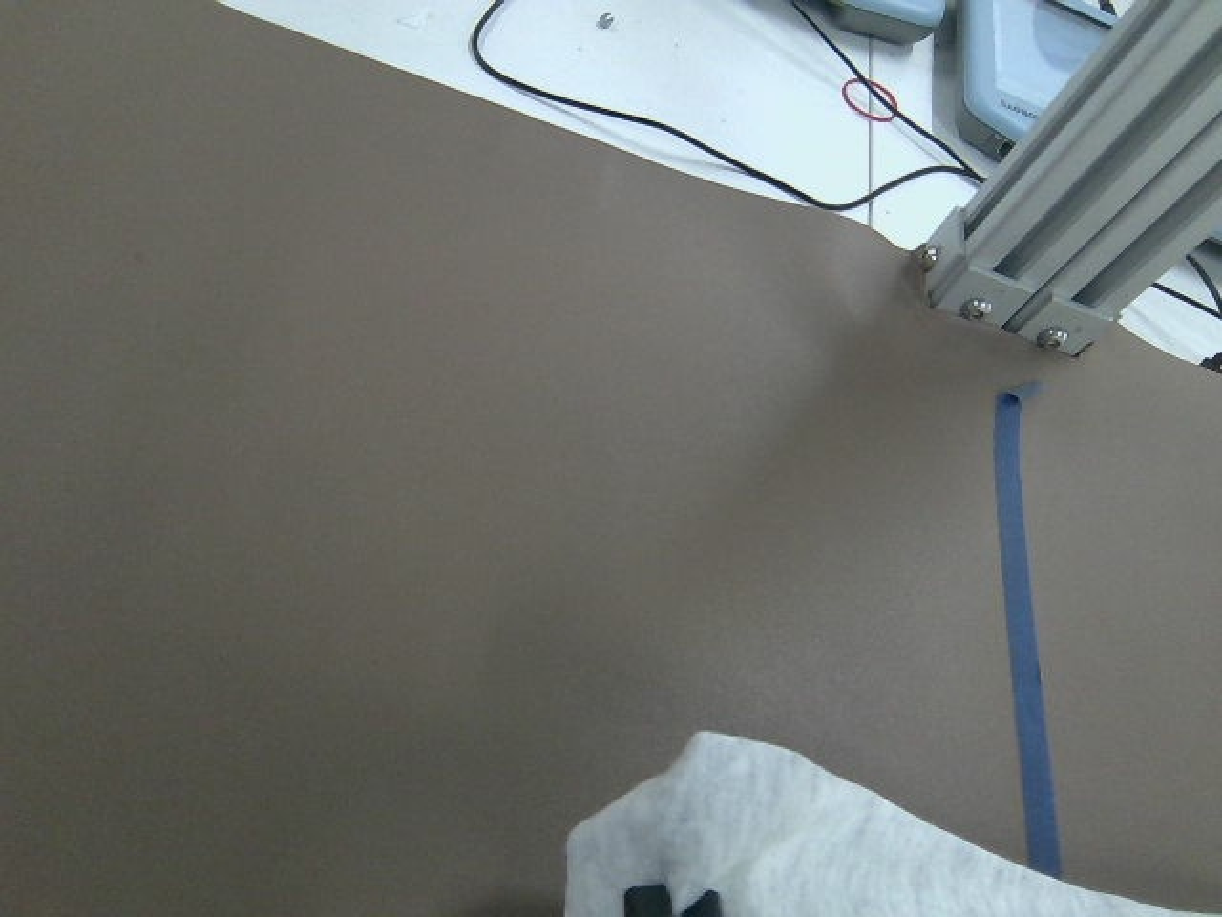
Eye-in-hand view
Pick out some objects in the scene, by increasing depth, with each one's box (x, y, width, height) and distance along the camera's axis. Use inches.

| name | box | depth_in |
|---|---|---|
| blue tape strip | [995, 384, 67, 493] | 9.6 |
| gray plastic case | [957, 0, 154, 159] | 24.7 |

